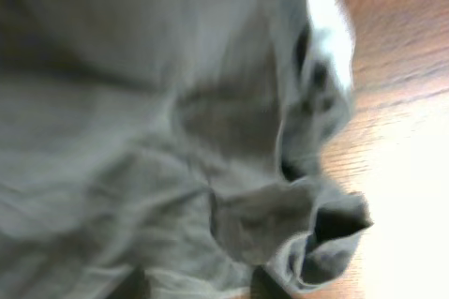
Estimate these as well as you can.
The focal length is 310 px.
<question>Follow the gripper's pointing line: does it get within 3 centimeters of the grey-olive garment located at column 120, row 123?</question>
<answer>No</answer>
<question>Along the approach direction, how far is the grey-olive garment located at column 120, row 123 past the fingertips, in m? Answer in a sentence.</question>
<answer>The forward distance from the fingertips along the tool axis to the grey-olive garment located at column 120, row 123 is 0.086 meters.</answer>
